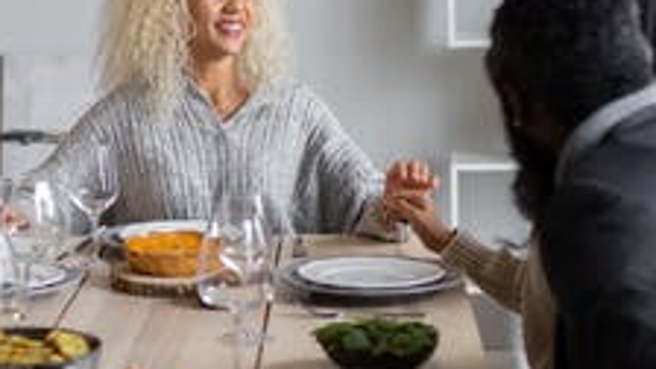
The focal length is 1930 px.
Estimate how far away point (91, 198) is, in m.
3.750
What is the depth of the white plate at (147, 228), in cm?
339.8
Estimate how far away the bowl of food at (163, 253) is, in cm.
301.0
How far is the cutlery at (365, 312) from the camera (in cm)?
283.2
